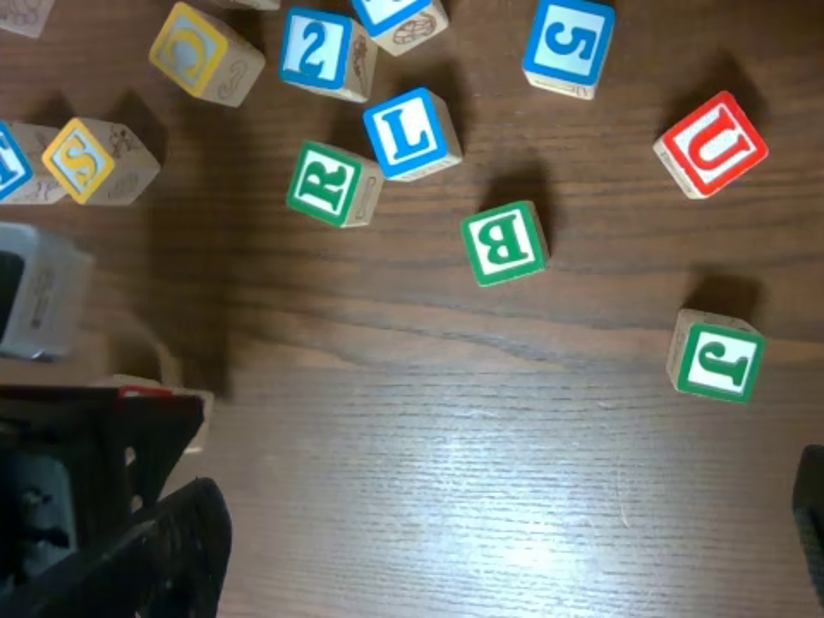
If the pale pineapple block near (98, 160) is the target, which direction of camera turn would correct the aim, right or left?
Left
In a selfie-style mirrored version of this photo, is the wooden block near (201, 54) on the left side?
No
